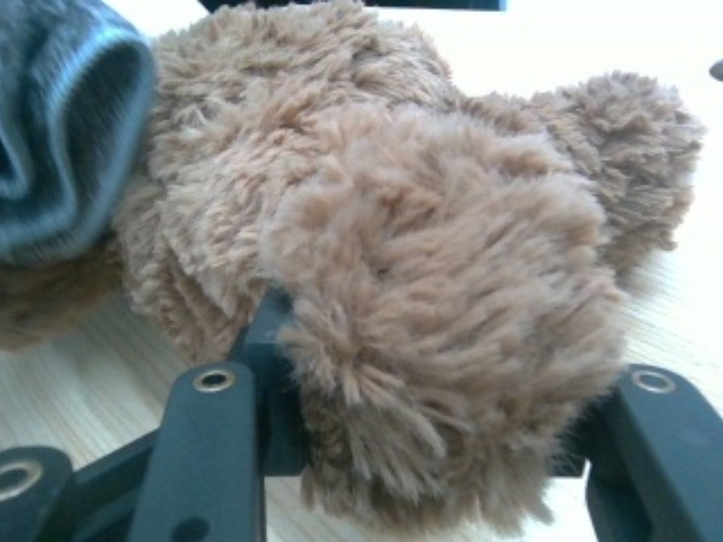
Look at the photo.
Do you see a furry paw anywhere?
Yes
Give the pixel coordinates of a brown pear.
I can't spot any brown pear.
